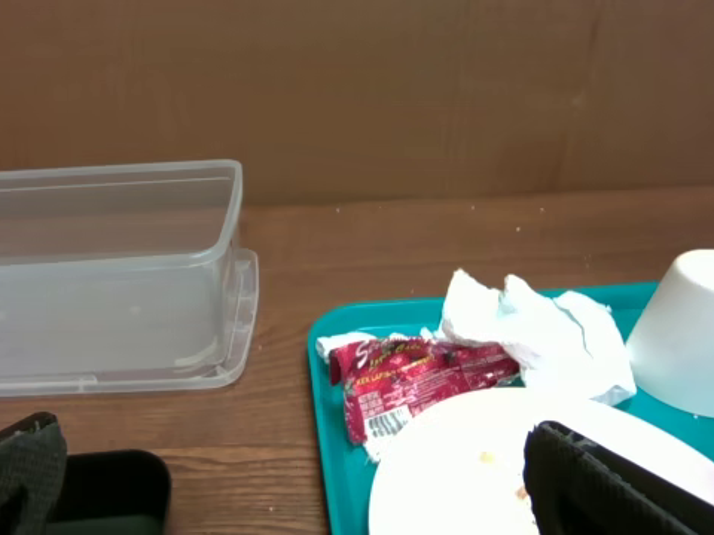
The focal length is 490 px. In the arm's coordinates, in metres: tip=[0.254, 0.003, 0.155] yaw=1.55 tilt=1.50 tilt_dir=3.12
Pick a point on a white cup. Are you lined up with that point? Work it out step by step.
White cup: pixel (701, 336)
Where the gripper would land, going straight down: below the image
Offset right in the image ≈ 0.234 m
Offset up in the image ≈ 0.160 m
Image right, in the arm's axes = (cos(yaw), sin(yaw)) = (cos(1.55), sin(1.55)) = (0.021, 1.000)
Image up, in the arm's axes = (-sin(yaw), cos(yaw)) = (-1.000, 0.021)
Move = offset right × image right + offset up × image up = 0.234 × (0.021, 1.000) + 0.160 × (-1.000, 0.021) = (-0.155, 0.237) m
Goal = tip + move = (0.254, 0.003) + (-0.155, 0.237) = (0.099, 0.240) m
Distance to move = √((-0.155)² + 0.237²) = 0.283 m
Lined up (within 0.02 m)? 0.283 ≥ 0.02, so no
